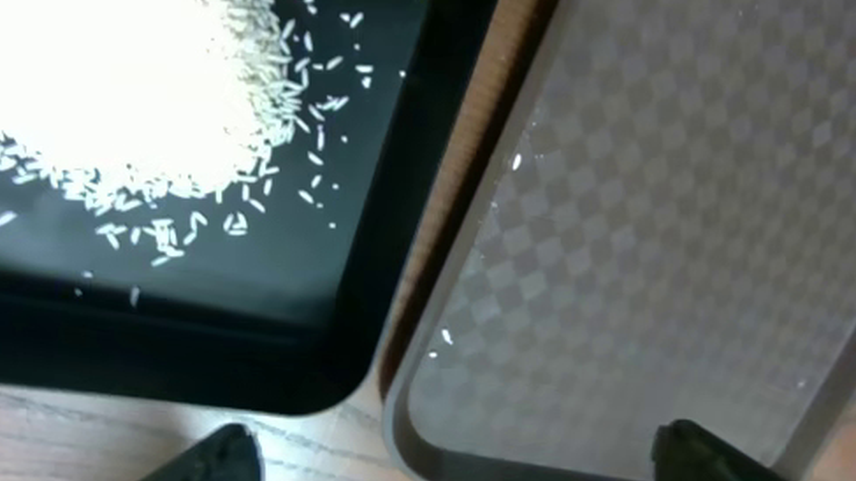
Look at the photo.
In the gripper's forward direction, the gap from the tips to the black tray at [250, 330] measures 4.8 in.
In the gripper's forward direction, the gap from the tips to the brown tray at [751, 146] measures 8.2 in.
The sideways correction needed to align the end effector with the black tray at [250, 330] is 3.2 in to the left.
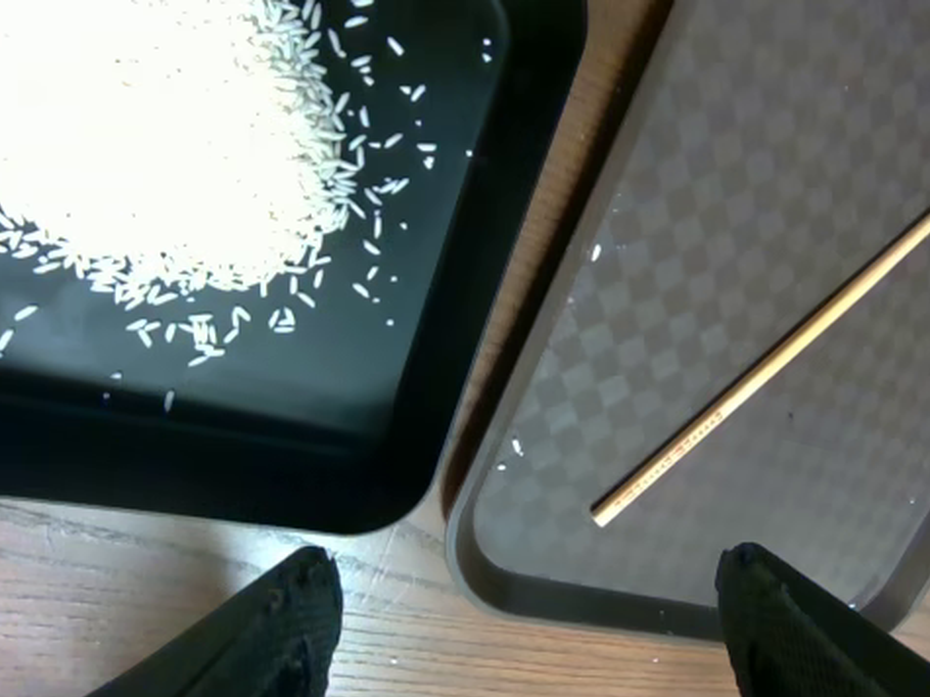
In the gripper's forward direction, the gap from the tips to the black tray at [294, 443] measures 4.8 in.
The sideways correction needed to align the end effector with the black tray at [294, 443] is 3.2 in to the left.
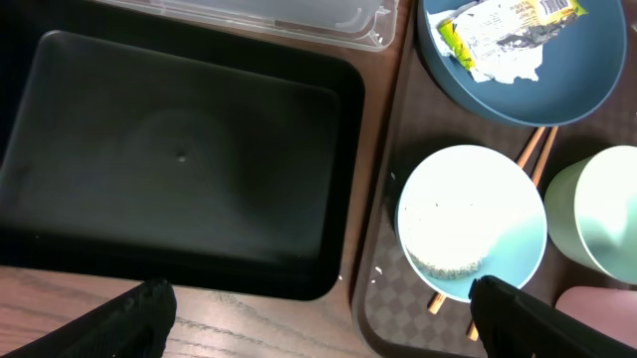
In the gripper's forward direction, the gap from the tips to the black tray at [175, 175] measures 6.7 in.
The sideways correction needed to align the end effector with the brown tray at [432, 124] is 4.2 in to the right.
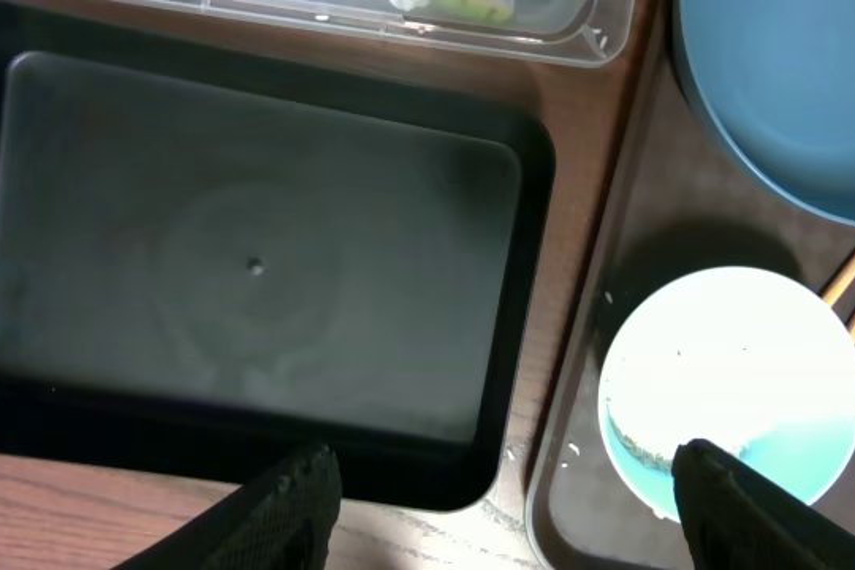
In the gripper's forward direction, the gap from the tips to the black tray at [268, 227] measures 6.9 in.
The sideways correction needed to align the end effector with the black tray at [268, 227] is 4.7 in to the left.
